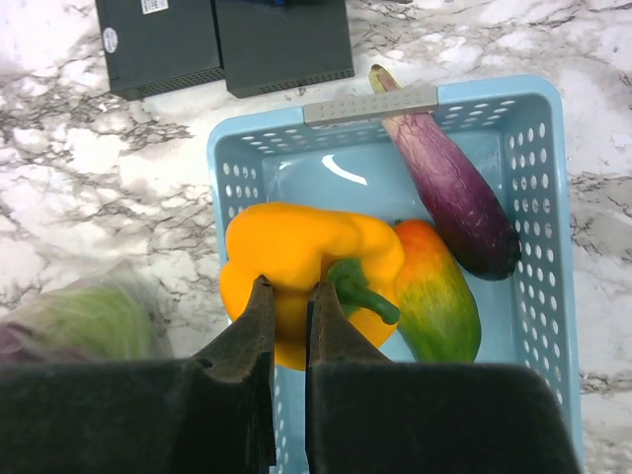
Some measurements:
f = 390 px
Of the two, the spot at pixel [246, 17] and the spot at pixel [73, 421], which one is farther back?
the spot at pixel [246, 17]
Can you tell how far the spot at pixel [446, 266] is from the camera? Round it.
approximately 26 centimetres
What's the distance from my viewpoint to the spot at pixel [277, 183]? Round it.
approximately 33 centimetres
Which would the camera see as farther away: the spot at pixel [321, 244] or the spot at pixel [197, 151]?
the spot at pixel [197, 151]
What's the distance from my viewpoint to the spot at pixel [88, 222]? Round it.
approximately 36 centimetres
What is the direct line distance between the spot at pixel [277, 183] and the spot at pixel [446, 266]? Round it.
approximately 15 centimetres
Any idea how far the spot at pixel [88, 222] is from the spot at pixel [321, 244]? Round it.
approximately 31 centimetres
